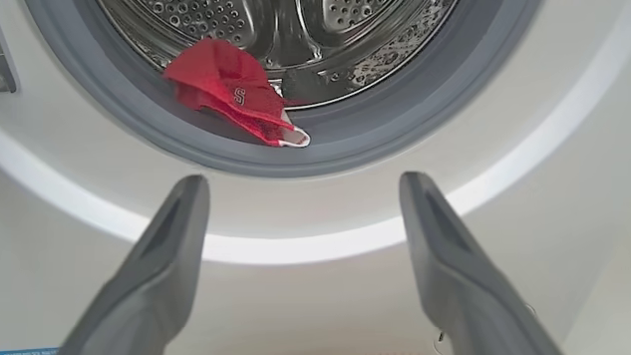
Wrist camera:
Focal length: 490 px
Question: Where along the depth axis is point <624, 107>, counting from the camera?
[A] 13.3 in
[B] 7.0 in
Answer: A

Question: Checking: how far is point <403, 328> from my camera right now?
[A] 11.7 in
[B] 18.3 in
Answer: B

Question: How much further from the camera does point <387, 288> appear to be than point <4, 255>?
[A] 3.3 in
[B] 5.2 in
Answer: A

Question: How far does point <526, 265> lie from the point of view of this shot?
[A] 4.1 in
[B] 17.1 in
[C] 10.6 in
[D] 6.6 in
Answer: B

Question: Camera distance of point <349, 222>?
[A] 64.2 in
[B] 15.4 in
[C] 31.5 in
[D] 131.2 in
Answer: B

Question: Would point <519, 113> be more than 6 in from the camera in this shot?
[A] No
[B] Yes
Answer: B

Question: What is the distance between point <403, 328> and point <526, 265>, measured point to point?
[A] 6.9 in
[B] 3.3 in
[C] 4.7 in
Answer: C

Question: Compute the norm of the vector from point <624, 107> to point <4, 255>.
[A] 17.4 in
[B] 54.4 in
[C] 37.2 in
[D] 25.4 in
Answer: A

